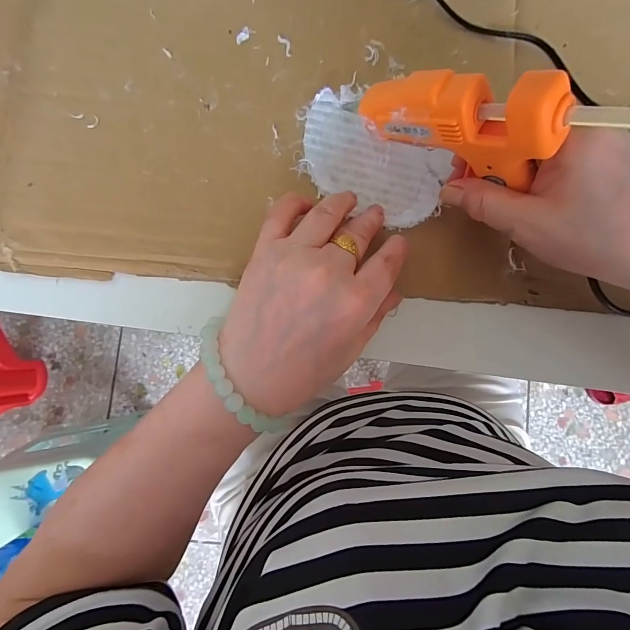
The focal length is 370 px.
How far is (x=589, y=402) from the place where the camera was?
3.517 ft

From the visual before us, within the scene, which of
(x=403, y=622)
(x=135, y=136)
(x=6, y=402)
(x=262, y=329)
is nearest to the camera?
(x=403, y=622)

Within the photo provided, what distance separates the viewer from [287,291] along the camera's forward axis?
0.189m

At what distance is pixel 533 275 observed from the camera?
0.259 m

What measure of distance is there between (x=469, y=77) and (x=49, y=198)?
10.06 inches

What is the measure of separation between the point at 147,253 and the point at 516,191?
8.92 inches

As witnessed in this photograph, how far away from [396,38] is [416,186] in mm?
113

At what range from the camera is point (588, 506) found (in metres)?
0.184

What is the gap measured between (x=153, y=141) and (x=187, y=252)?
7.9cm

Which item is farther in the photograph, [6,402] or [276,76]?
[6,402]

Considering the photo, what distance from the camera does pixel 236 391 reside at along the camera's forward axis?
0.644 ft

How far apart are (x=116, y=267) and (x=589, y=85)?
368mm

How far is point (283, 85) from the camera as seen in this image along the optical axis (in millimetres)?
257

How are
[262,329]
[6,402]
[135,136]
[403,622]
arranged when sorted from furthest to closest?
[6,402], [135,136], [262,329], [403,622]

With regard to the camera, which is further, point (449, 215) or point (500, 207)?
point (449, 215)

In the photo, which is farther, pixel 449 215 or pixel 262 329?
pixel 449 215

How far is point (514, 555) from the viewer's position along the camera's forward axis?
0.165 m

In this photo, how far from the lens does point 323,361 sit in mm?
194

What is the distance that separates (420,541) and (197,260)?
203 millimetres

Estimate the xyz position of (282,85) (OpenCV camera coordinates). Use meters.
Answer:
(-0.022, -0.161, 0.257)

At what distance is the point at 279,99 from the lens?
256mm

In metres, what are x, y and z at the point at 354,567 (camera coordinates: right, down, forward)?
(0.017, 0.110, 0.160)

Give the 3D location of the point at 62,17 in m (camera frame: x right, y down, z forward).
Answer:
(-0.170, -0.201, 0.248)
